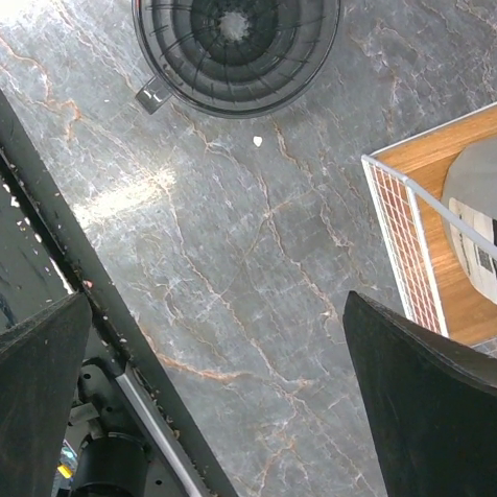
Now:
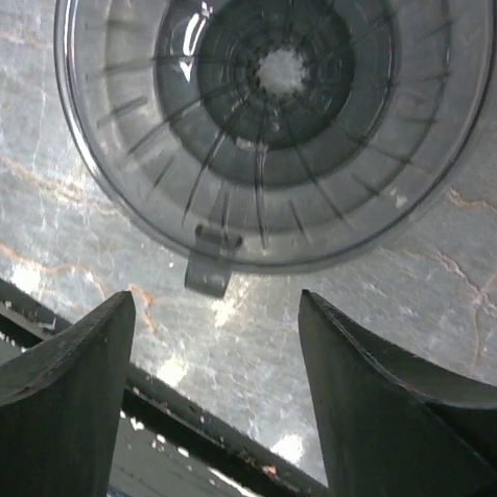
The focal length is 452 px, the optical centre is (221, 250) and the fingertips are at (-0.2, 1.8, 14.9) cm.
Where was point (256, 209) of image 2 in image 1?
[194, 77]
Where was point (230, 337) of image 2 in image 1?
[117, 169]
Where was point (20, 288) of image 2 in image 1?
out of view
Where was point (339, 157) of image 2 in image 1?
[244, 78]
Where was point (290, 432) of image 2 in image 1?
[121, 253]
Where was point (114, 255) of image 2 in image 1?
[71, 73]
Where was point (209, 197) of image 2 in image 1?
[174, 56]
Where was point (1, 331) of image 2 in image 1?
out of view
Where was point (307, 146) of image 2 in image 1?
[230, 67]
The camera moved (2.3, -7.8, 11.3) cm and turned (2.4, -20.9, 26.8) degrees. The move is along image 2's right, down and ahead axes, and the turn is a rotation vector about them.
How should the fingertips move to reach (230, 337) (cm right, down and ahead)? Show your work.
Match in image 1: (117, 169)
Lens distortion: small
With the camera's turn undone = (117, 169) rotated by (-2.4, 20.9, -26.8) degrees = (258, 206)
Parallax in y = 206 − 337 = -131 px
Pixels from centre = 206 − 250 = -44 px
Depth = (focal length × move down − pixels from centre × move ahead) ÷ parallax = (452 × (-7.8) − (-44) × 11.3) ÷ (-131) = (-3525.6 − (-497.2)) ÷ (-131) = -3028.4 ÷ (-131) = 23.1 cm
Right of the camera = (x − centre x) × depth ÷ focal length = (230 − 221) × 23.1 ÷ 452 = 0.5 cm
Down from the camera = (y − centre y) × depth ÷ focal length = (337 − 250) × 23.1 ÷ 452 = 4.4 cm
From the fingertips = (right, down, depth) − fingertips = (0.5, 4.4, 23.1) − (-0.2, 1.8, 14.9) = (0.7, 2.6, 8.2) cm
If I closed now, would that point be between the fingertips? no
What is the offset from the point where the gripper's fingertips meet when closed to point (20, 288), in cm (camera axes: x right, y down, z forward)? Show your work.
Match in image 1: out of view, so can't triangulate
Depth by eye ≈ 23.8 cm
Right of the camera = (x − centre x) × depth ÷ focal length = (20 − 221) × 23.8 ÷ 452 = -10.6 cm
Down from the camera = (y − centre y) × depth ÷ focal length = (288 − 250) × 23.8 ÷ 452 = 2.0 cm
From the fingertips = (right, down, depth) − fingertips = (-10.6, 2.0, 23.8) − (-0.2, 1.8, 14.9) = (-10.4, 0.2, 8.9) cm
If I closed now, would that point be between the fingertips? no
